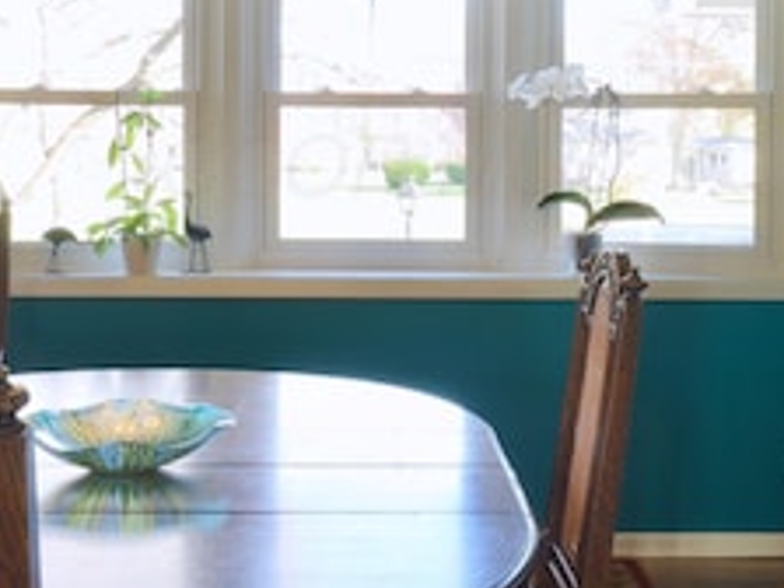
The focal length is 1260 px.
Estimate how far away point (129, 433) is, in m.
2.099
